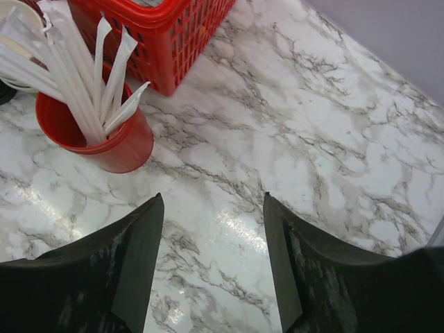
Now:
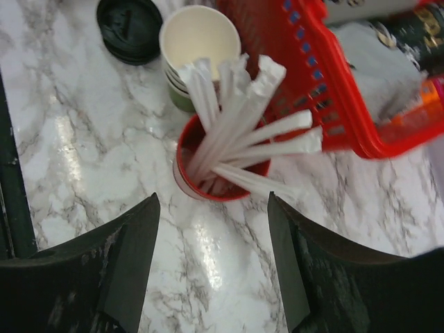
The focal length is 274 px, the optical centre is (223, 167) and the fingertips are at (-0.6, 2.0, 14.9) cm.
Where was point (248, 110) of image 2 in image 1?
[62, 54]
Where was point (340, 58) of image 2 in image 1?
out of view
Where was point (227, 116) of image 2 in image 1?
[57, 73]
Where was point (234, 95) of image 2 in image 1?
[39, 48]
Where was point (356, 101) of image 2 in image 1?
out of view
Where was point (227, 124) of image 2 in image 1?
[65, 79]
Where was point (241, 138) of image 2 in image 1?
[90, 84]
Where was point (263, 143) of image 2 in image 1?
[109, 74]
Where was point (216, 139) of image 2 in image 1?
[76, 102]
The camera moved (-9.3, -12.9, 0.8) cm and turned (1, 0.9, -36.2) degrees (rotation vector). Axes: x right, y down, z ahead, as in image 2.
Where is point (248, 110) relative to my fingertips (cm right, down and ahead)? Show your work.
In image 1: (62, 54)
Lens distortion: small
Without the rotation = (62, 54) rotated by (-1, -0.9, 36.2) degrees = (155, -16)
Shift in y = -16 - 110 = -126 px
Pixels from centre = -16 - 167 = -183 px
Depth = (focal length · move down - pixels from centre · move ahead) / shift = (274 · (-12.9) - (-183) · 0.8) / (-126) = (-3534.6 - (-146.4)) / (-126) = -3388.2 / (-126) = 26.9 cm
Right of the camera = (x - centre x) · depth / focal length = (248 - 223) · 26.9 / 274 = 2.5 cm
Down from the camera = (y - centre y) · depth / focal length = (110 - 167) · 26.9 / 274 = -5.6 cm
From the fingertips = (right, down, depth) - fingertips = (2.5, -5.6, 26.9) - (-0.6, 2.0, 14.9) = (3.1, -7.6, 12.0) cm
Would closing now pinch that exact spot? no
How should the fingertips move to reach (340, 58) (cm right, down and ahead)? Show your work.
In image 1: out of view, so can't triangulate
Depth ≈ 22.2 cm
Right of the camera ≈ 9.6 cm
Down from the camera ≈ -9.0 cm
From the fingertips = (right, down, depth) - fingertips = (9.6, -9.0, 22.2) - (-0.6, 2.0, 14.9) = (10.2, -11.0, 7.3) cm
Would closing now pinch that exact spot? no
